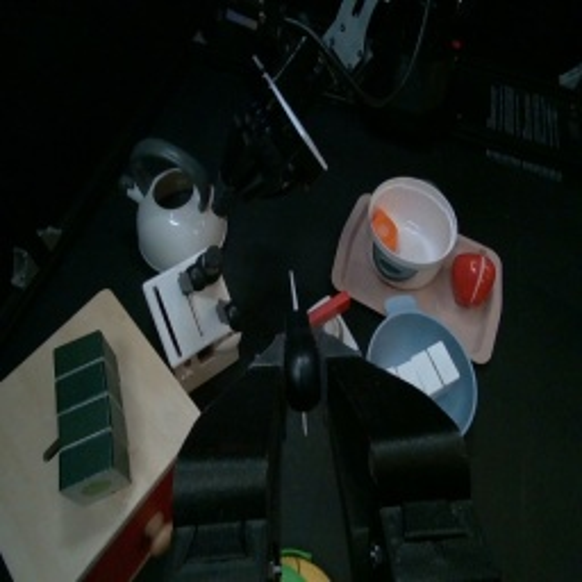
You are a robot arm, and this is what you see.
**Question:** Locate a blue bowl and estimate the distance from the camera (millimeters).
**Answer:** <401, 337>, 414 mm

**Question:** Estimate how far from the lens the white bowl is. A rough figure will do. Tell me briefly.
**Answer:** I'd estimate 507 mm.

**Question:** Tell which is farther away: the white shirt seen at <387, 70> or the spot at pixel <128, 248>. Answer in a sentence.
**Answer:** I can't answer that: there isn't a white shirt in the photo.

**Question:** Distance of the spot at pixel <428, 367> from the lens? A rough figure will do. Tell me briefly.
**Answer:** The spot at pixel <428, 367> sits about 381 mm away.

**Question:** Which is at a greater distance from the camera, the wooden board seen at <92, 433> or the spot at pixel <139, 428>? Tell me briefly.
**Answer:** The spot at pixel <139, 428> is farther.

